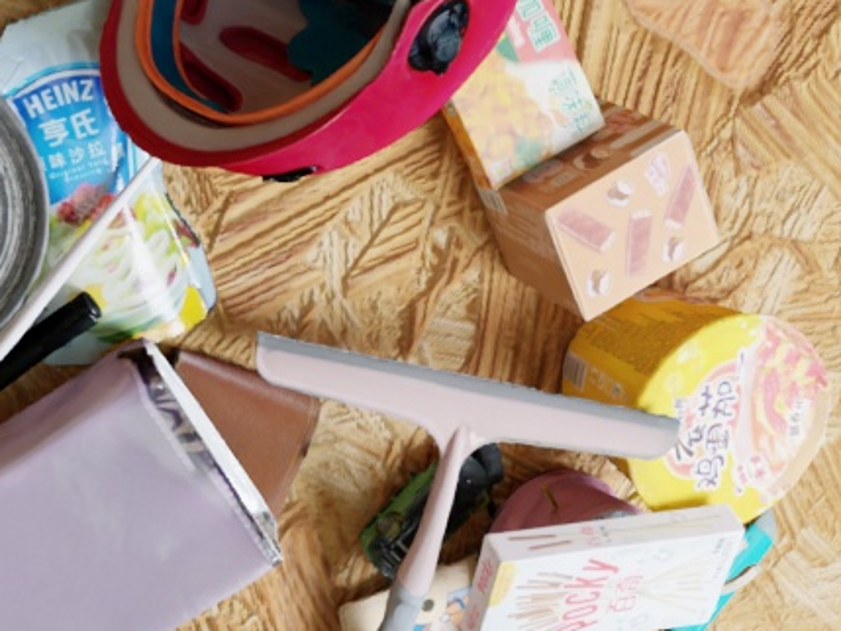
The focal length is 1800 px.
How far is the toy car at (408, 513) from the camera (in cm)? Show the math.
Edge pixels: (365, 555), (500, 450)
Actual size ≈ 10.7 cm
Apparent size = sqrt((500 - 365)^2 + (555 - 450)^2) = 171 px
Depth = focal length * actual size / apparent size = 1800 * 10.7 / 171 = 112.6 cm
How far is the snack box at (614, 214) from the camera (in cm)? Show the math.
Edge pixels: (504, 263), (694, 150)
Actual size ≈ 12.8 cm
Apparent size = sqrt((694 - 504)^2 + (263 - 150)^2) = 221 px
Depth = focal length * actual size / apparent size = 1800 * 12.8 / 221 = 104.3 cm
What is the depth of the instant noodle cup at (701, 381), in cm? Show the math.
Edge pixels: (560, 384), (830, 384)
Actual size ≈ 16.6 cm
Apparent size = 830 - 560 = 270 px
Depth = focal length * actual size / apparent size = 1800 * 16.6 / 270 = 110.7 cm
